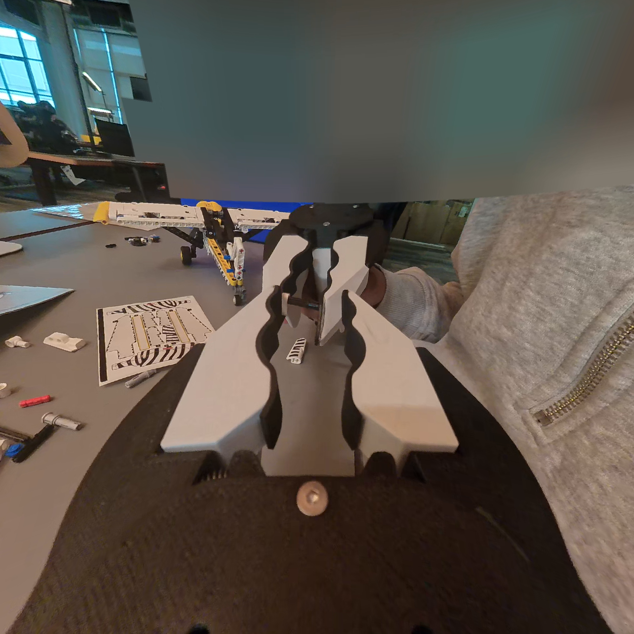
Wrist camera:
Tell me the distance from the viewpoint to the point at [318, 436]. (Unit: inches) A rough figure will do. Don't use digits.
eight inches
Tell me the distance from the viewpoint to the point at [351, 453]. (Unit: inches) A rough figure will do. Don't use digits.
eight inches
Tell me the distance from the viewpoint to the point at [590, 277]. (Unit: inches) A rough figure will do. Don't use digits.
five inches
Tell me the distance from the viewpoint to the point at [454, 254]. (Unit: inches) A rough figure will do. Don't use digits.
twelve inches
